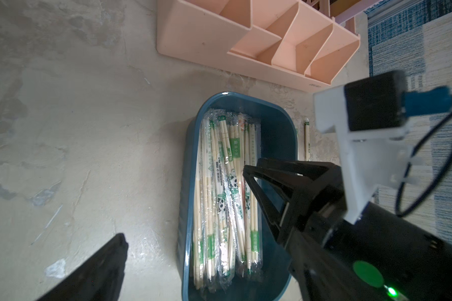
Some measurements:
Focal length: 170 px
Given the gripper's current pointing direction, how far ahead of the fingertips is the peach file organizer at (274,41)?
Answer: 213 mm
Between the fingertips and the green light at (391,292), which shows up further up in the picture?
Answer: the fingertips
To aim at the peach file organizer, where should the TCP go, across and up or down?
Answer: 87 mm right; 105 mm up
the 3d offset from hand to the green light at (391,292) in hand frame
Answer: 114 mm right; 38 mm down; 6 mm back
